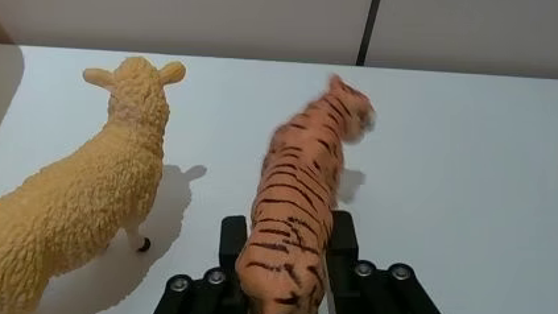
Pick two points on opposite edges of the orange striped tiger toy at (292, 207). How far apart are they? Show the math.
True span ≈ 2.5 cm
Edges: (254, 197), (332, 218)
Apparent span = sqrt((332 - 254)^2 + (218 - 197)^2) = 81 px
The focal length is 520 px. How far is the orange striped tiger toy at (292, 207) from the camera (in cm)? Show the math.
Depth = focal length * true span / apparent span = 520 * 2.5 / 81 = 16.0 cm
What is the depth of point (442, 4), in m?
0.278
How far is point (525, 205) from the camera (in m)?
0.233
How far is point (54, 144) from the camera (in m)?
0.218
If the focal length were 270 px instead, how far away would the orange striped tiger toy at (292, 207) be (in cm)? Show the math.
Depth = focal length * true span / apparent span = 270 * 2.5 / 81 = 8.3 cm
